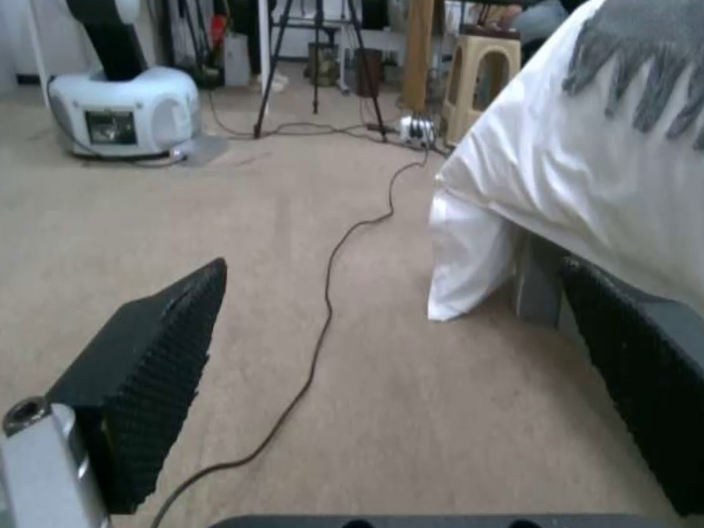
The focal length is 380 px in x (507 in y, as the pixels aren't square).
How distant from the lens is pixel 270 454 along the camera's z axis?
0.602m

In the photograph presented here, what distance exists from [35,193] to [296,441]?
44.87 inches

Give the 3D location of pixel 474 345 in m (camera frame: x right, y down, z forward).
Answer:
(0.264, 0.132, 0.812)

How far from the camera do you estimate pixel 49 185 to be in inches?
49.87

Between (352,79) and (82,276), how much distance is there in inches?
83.00

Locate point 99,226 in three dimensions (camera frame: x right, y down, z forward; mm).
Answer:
(-708, -79, 1089)

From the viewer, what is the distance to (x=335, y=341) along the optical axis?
2.622 ft

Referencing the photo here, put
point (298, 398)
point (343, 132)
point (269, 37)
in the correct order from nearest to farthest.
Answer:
point (298, 398) < point (343, 132) < point (269, 37)

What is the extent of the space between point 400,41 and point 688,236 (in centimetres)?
241.0

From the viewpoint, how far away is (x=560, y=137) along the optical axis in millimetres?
670

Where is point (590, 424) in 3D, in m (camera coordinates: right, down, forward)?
(0.427, 0.216, 0.667)

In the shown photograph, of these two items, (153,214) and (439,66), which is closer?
(153,214)

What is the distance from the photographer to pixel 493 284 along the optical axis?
34.15 inches

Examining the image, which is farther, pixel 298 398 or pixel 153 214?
pixel 153 214

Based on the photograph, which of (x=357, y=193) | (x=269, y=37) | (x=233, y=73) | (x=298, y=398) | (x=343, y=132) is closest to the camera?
(x=298, y=398)

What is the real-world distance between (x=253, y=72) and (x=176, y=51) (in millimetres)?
541

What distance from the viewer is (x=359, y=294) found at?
0.927m

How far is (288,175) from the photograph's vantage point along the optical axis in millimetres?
1470

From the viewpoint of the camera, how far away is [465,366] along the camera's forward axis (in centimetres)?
76.6

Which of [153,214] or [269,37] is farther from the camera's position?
[269,37]

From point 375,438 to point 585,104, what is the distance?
0.546 metres

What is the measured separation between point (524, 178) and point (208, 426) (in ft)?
2.157

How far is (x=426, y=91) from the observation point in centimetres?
234.8
